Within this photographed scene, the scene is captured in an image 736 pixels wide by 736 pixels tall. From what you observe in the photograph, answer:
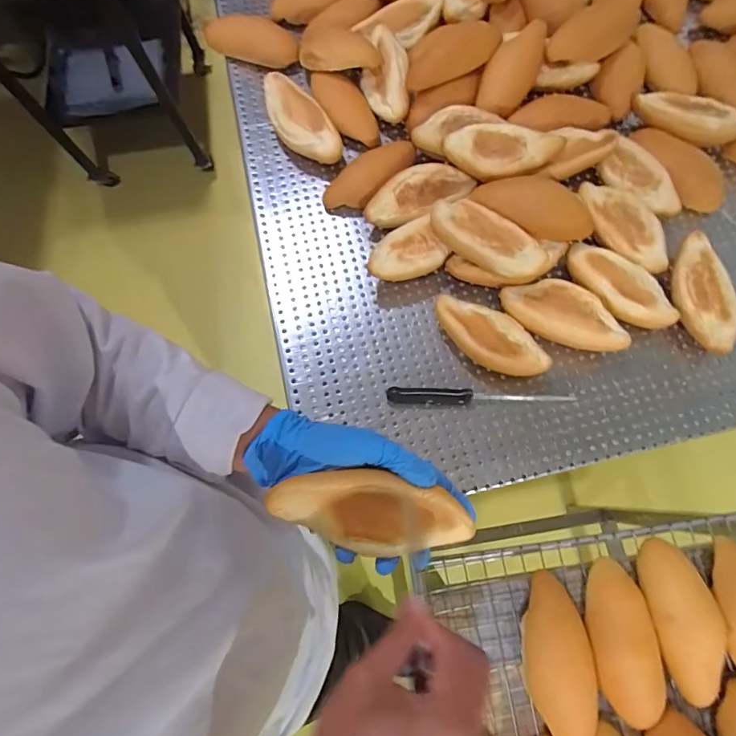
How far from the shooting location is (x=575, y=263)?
0.533 m

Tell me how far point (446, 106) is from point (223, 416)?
50.6 centimetres

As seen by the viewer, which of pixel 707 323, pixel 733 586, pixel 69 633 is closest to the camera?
pixel 69 633

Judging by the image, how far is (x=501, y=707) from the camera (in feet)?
1.442

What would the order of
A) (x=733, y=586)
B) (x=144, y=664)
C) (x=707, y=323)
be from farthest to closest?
1. (x=707, y=323)
2. (x=733, y=586)
3. (x=144, y=664)

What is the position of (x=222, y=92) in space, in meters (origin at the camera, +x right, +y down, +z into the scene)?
(-0.558, -1.073, 1.772)

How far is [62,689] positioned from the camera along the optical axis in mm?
198

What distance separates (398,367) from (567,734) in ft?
1.300

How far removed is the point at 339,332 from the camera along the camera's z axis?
1.858 feet

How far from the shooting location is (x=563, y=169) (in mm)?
557

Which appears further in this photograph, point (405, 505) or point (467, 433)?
point (467, 433)

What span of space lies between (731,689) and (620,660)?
132 millimetres

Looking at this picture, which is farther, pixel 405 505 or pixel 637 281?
pixel 637 281

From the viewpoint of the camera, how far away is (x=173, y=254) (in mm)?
1845

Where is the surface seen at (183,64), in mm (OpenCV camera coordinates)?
(-685, -1138, 1713)

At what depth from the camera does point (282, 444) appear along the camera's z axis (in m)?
0.343

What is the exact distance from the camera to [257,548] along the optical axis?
1.224ft

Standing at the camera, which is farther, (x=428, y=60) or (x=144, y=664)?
(x=428, y=60)

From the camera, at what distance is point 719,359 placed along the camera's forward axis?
0.518 metres

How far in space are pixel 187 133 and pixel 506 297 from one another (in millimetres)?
1293

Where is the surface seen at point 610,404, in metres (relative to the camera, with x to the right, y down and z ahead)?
(0.288, 0.042, 0.515)

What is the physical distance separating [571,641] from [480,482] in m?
0.171

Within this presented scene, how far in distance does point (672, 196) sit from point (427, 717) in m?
0.604
